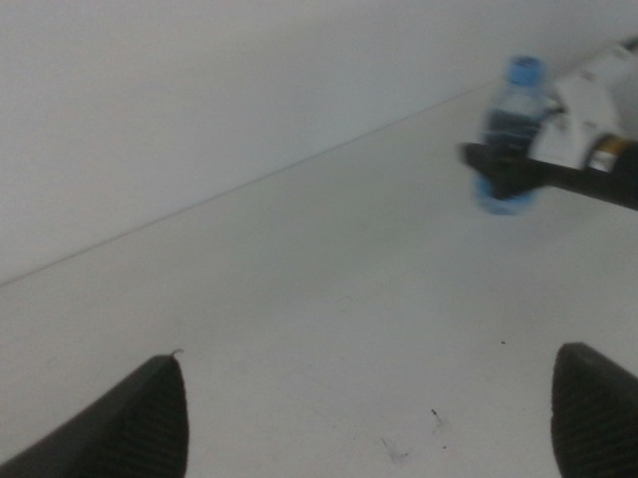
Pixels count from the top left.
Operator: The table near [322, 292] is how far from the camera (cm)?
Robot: ~61.6 centimetres.
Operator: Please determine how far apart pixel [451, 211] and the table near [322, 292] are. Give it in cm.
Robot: ~18.6 centimetres.
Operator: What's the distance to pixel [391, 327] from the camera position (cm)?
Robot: ~57.6 centimetres.
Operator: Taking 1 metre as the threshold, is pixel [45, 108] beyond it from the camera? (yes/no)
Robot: No.
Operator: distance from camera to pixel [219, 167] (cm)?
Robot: ~70.4 centimetres.
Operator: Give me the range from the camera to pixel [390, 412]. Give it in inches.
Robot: ~20.0 inches.
